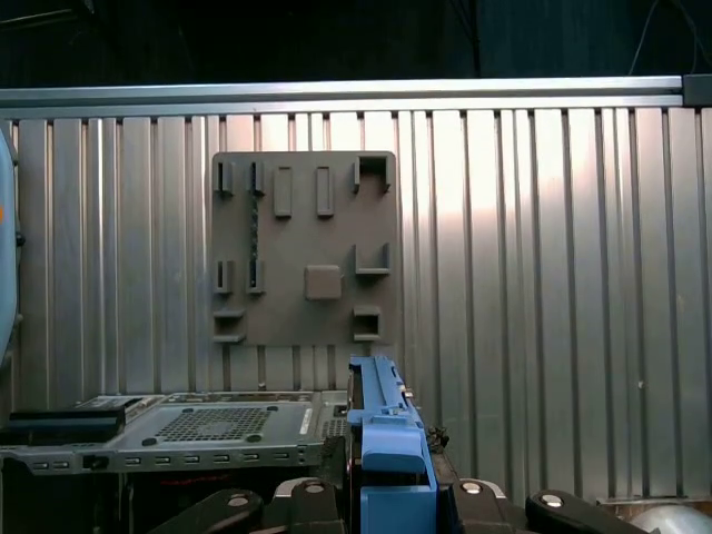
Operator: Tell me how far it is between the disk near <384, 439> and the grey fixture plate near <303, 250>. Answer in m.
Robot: I'd say 0.381 metres.
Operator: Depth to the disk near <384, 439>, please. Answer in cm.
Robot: Estimated at 12.3 centimetres.
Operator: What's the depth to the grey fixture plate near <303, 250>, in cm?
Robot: 49.2 centimetres from the camera.
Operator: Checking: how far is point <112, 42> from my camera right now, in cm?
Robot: Around 131.2 centimetres.
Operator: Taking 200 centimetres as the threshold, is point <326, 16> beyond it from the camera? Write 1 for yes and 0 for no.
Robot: 0
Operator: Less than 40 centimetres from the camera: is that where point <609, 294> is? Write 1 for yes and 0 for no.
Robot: 0
